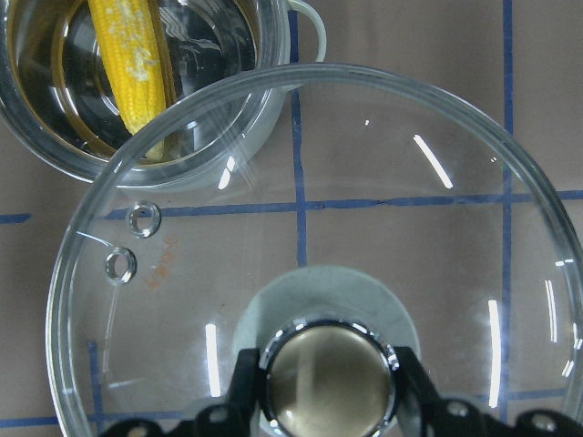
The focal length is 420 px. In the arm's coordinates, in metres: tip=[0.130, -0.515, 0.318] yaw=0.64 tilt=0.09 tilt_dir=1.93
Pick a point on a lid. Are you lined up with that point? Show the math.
Lid: pixel (389, 218)
Where the gripper would land: (324, 370)
Error right in the image ≈ 0.103 m
Error up in the image ≈ 0.048 m
Image right, in the arm's axes = (cos(yaw), sin(yaw)) = (cos(0.64), sin(0.64)) = (0.802, 0.597)
Image up, in the arm's axes = (-sin(yaw), cos(yaw)) = (-0.597, 0.802)
Move = error right × image right + error up × image up = 0.103 × (0.802, 0.597) + 0.048 × (-0.597, 0.802) = (0.054, 0.100) m
Goal = tip + move = (0.130, -0.515) + (0.054, 0.100) = (0.184, -0.415) m
Distance to move = √(0.054² + 0.100²) = 0.114 m
Lined up (within 0.02 m)? 0.114 ≥ 0.02, so no
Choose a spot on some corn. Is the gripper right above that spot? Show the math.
Corn: pixel (128, 26)
Where the gripper would land: (324, 370)
Error right in the image ≈ -0.153 m
Error up in the image ≈ 0.230 m
Image right, in the arm's axes = (cos(yaw), sin(yaw)) = (cos(0.64), sin(0.64)) = (0.802, 0.597)
Image up, in the arm's axes = (-sin(yaw), cos(yaw)) = (-0.597, 0.802)
Move = error right × image right + error up × image up = -0.153 × (0.802, 0.597) + 0.230 × (-0.597, 0.802) = (-0.260, 0.093) m
Goal = tip + move = (0.130, -0.515) + (-0.260, 0.093) = (-0.130, -0.422) m
Distance to move = √((-0.260)² + 0.093²) = 0.276 m
Lined up (within 0.02 m)? 0.276 ≥ 0.02, so no
